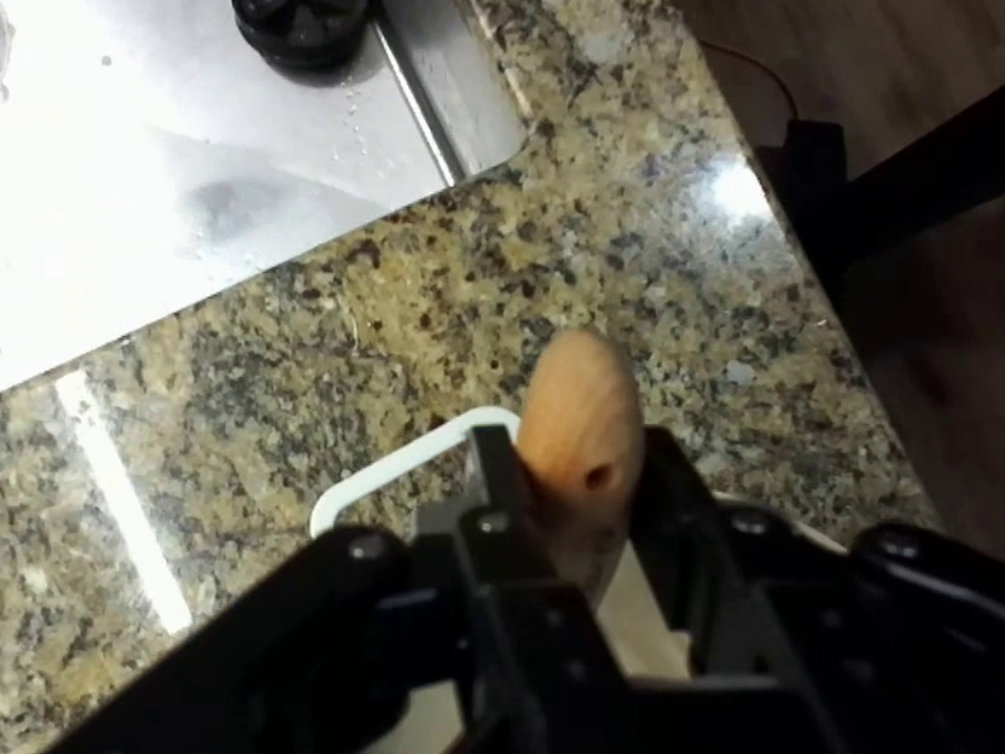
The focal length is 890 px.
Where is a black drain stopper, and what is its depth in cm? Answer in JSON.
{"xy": [301, 7], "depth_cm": 53.9}
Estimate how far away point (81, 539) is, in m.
0.379
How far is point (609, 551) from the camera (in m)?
0.163
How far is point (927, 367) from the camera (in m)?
1.295
